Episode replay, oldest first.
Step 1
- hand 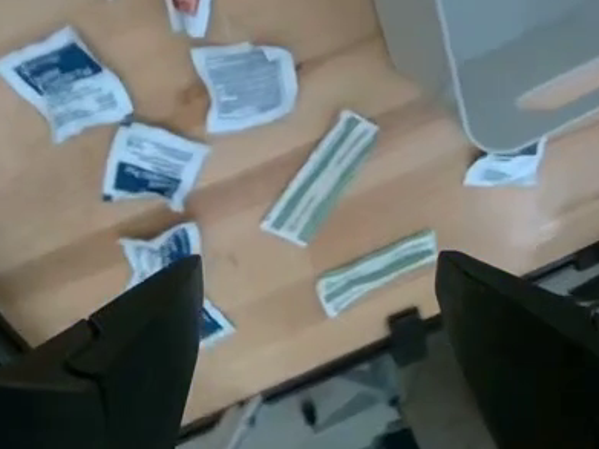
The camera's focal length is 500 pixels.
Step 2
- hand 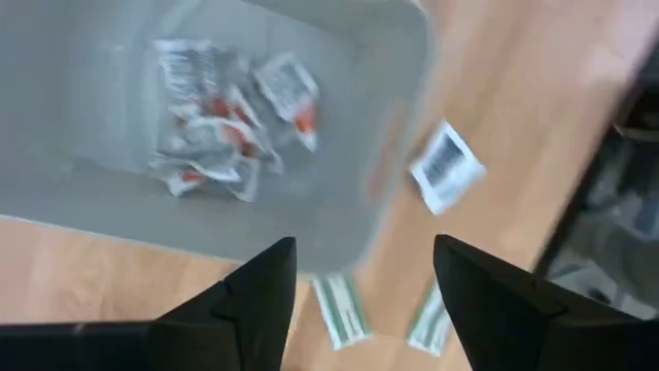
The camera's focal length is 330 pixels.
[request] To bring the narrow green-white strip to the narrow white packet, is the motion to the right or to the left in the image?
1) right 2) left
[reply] 1) right
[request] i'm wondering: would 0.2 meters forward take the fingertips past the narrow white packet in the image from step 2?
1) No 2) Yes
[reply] 2) Yes
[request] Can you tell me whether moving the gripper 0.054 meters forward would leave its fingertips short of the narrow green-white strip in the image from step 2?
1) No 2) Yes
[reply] 2) Yes
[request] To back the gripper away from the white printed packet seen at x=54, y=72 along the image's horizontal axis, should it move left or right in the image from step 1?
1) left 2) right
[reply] 2) right
